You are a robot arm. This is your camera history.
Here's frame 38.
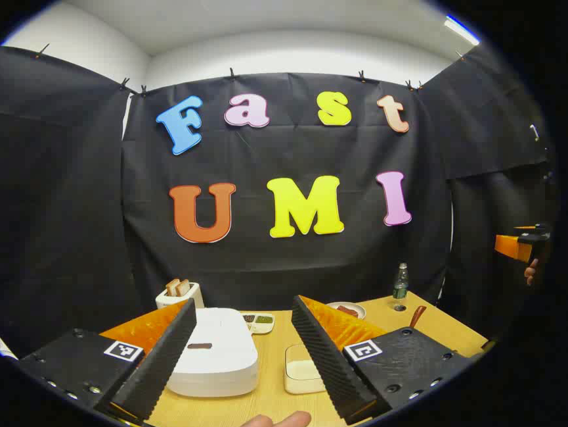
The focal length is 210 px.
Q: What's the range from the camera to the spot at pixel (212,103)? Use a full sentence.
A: Relative to the camera, the spot at pixel (212,103) sits at a depth of 0.863 meters.
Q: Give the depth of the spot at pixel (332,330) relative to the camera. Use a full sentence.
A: From where the picture was taken, the spot at pixel (332,330) is about 0.098 meters away.
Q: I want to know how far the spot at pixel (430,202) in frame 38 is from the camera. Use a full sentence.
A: The z-distance from the camera to the spot at pixel (430,202) in frame 38 is 0.855 meters.
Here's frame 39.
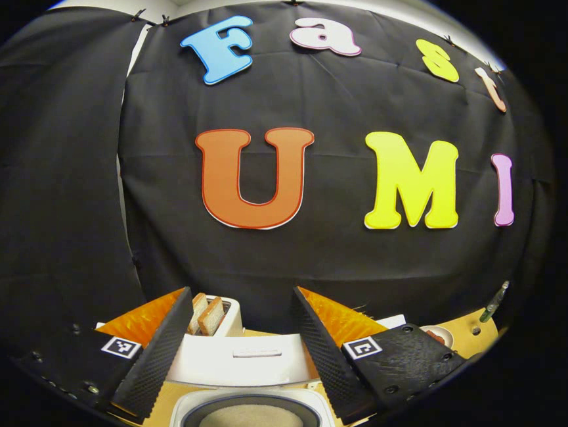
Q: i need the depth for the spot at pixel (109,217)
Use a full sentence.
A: Looking through the camera, the spot at pixel (109,217) is about 0.438 meters away.
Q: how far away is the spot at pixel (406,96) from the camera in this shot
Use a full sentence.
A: The spot at pixel (406,96) sits 0.420 meters from the camera.
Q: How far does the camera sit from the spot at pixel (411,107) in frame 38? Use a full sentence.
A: Seen from the camera, the spot at pixel (411,107) in frame 38 lies at a depth of 0.879 meters.
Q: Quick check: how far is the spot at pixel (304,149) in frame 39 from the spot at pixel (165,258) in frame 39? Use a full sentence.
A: Taking depth into account, the spot at pixel (304,149) in frame 39 and the spot at pixel (165,258) in frame 39 are 0.526 meters apart.
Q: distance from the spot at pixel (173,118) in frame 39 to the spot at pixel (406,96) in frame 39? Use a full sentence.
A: In the real scene, the spot at pixel (173,118) in frame 39 and the spot at pixel (406,96) in frame 39 are separated by 0.662 meters, point to point.
